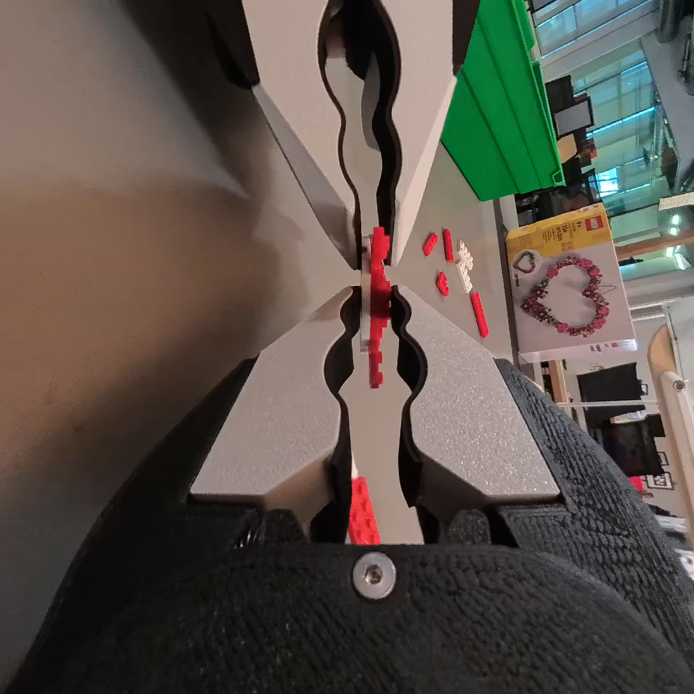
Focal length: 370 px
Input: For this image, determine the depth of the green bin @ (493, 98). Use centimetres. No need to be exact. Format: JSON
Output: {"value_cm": 31}
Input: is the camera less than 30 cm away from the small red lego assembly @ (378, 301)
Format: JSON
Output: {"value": true}
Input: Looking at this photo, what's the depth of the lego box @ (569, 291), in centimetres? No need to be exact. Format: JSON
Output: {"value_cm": 48}
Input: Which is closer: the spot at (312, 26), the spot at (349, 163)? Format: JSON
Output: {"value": "spot at (312, 26)"}
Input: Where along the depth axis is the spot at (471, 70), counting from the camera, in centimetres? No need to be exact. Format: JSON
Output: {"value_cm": 29}
